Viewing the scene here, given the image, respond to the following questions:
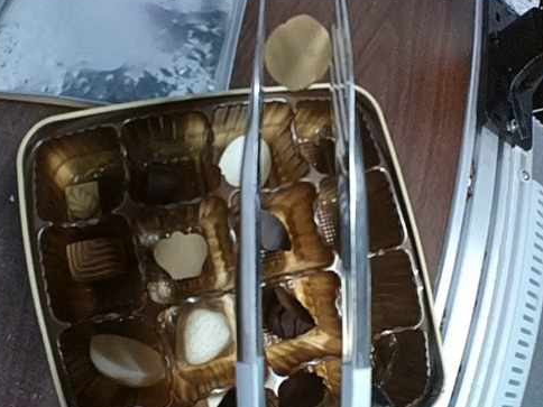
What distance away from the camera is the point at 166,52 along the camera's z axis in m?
0.224

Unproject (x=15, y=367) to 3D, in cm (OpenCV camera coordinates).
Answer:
(-14.5, 8.9, 16.5)

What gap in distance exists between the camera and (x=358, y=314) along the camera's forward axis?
68mm

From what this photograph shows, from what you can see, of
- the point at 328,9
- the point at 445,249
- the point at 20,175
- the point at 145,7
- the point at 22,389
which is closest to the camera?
the point at 20,175

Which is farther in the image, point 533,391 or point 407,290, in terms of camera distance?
point 533,391

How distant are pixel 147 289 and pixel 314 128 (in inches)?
4.67

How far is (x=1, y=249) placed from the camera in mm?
177

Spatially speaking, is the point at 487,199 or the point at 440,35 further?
the point at 440,35

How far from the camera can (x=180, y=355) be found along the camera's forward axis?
0.171m

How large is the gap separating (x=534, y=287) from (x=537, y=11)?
25.0cm

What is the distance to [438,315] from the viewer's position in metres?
0.240

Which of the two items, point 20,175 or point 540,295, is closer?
point 20,175

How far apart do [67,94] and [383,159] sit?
0.188 meters

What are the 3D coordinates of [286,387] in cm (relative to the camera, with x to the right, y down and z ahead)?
(0.7, 9.7, 18.4)

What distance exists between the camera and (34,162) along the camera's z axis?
14.6 cm

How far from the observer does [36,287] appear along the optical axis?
0.430 ft

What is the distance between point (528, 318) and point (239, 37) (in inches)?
12.71

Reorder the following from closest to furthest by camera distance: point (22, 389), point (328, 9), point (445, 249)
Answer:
point (22, 389)
point (445, 249)
point (328, 9)

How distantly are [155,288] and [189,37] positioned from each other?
0.160m

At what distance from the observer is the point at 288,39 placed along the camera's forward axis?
0.113m

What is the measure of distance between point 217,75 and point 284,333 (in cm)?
15.8

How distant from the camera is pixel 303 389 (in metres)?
0.184

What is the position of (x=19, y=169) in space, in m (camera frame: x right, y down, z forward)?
(-0.109, -0.015, 0.138)
